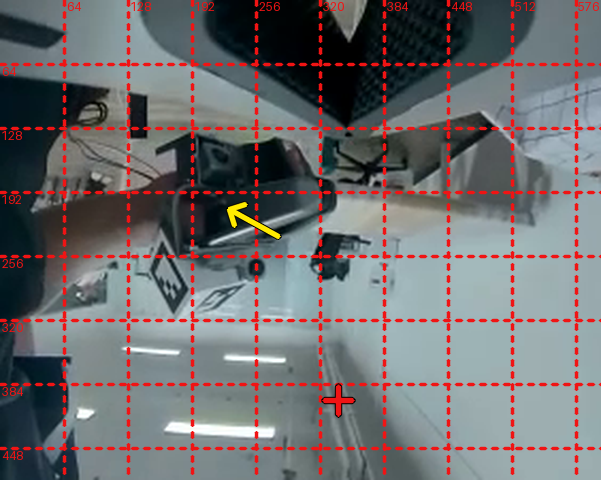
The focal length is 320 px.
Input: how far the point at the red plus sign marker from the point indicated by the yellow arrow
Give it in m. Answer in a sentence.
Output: The distance of the point at the red plus sign marker from the point indicated by the yellow arrow is about 4.31m.
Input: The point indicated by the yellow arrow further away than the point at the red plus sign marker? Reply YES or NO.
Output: NO
